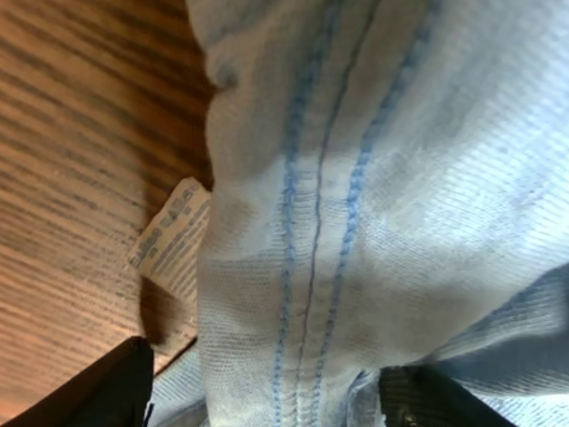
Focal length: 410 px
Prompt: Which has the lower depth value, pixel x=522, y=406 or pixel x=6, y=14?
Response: pixel x=6, y=14

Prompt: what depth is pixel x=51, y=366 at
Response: ~4.0 inches

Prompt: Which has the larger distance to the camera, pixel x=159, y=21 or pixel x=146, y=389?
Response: pixel x=146, y=389

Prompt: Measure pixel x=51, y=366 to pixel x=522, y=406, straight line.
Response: ~4.4 inches

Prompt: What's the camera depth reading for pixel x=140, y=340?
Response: ~3.5 inches

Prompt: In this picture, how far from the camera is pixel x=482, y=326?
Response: ~3.0 inches

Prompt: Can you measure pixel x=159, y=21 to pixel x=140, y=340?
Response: ~2.6 inches

